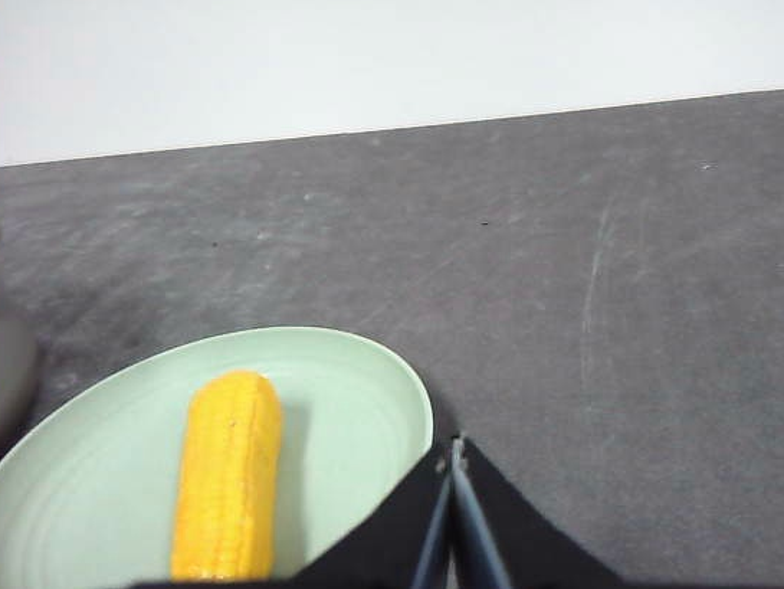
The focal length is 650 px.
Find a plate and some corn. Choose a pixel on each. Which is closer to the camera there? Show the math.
Plate: pixel (78, 501), depth ≈ 30.3 cm
Corn: pixel (222, 530), depth ≈ 23.6 cm
Compare the depths: 23.6 < 30.3
Answer: corn
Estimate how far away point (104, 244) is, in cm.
58.1
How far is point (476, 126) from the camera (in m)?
0.748
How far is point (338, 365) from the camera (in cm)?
35.3
